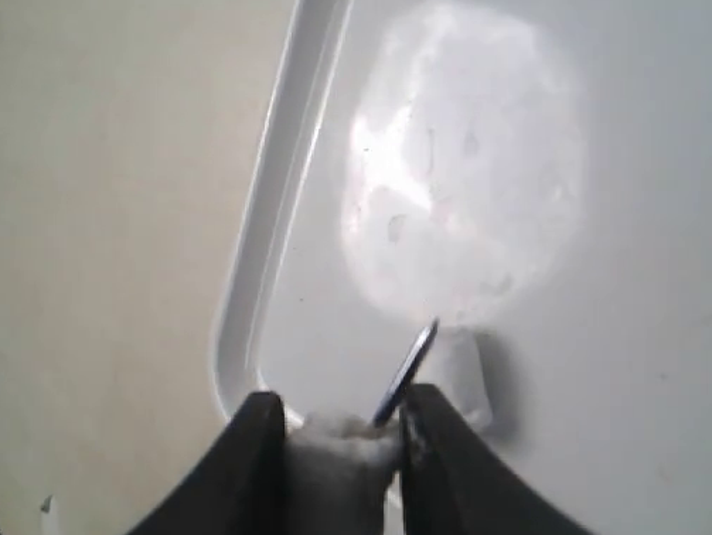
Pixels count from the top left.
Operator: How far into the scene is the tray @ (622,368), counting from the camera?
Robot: 17.0 cm
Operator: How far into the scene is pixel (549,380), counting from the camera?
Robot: 18.2 cm
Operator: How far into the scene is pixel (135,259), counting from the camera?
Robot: 32.7 cm
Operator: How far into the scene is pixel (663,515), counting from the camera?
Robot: 16.3 cm
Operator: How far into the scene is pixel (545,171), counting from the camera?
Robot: 18.4 cm
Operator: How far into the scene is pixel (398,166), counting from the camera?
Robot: 21.8 cm
